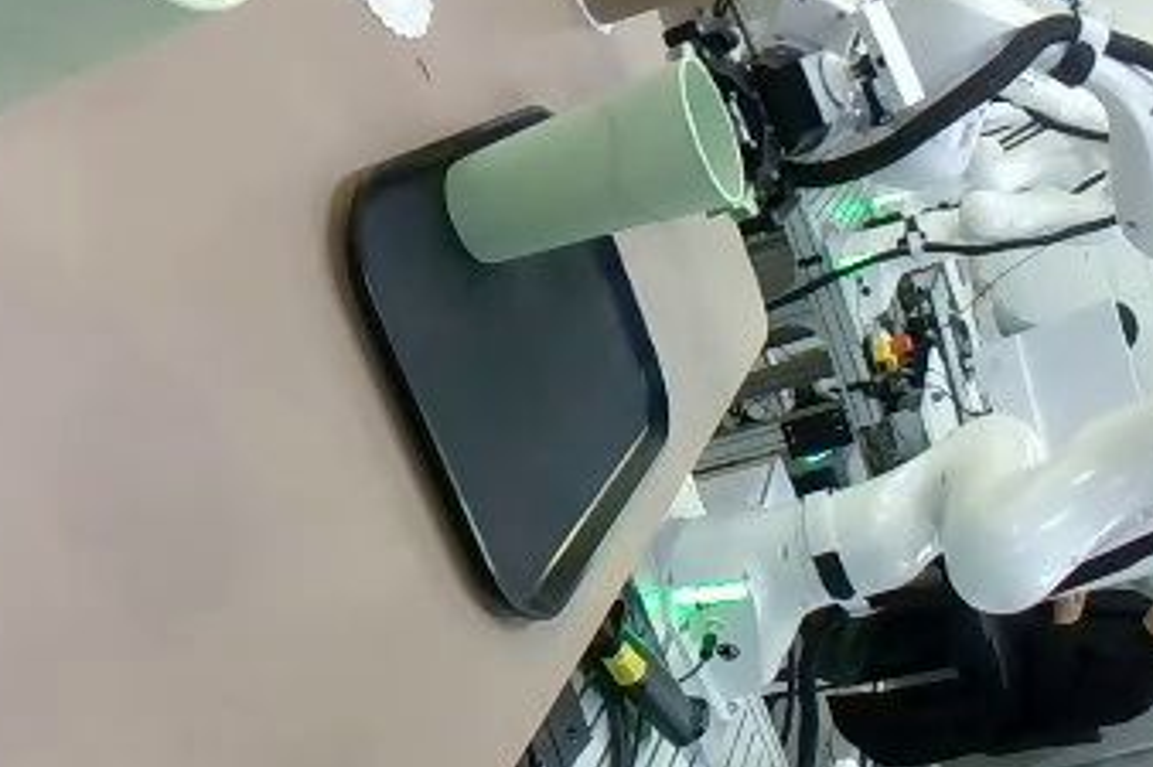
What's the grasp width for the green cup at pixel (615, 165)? 7.1 centimeters
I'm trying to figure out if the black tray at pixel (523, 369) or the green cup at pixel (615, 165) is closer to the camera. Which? The green cup
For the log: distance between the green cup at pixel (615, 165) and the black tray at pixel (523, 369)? 16.6 centimeters
